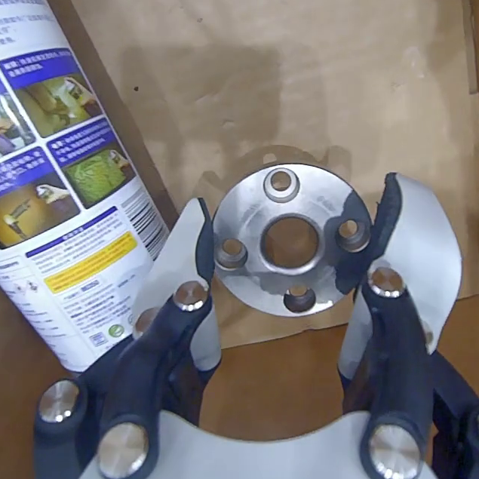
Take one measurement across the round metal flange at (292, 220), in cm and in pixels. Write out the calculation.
True size ≈ 5.5 cm
Opposite edges: (268, 312), (307, 165)
Size in the image = √((307 - 268)² + (312 - 165)²) = 152 px
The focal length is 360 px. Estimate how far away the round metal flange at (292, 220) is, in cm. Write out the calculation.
Depth = focal length × true size / size in the image = 360 × 5.5 / 152 = 13.0 cm
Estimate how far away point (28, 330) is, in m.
0.155
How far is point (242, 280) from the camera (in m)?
0.129
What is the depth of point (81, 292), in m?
0.120
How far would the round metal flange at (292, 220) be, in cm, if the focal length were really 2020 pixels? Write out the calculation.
Depth = focal length × true size / size in the image = 2020 × 5.5 / 152 = 73.1 cm
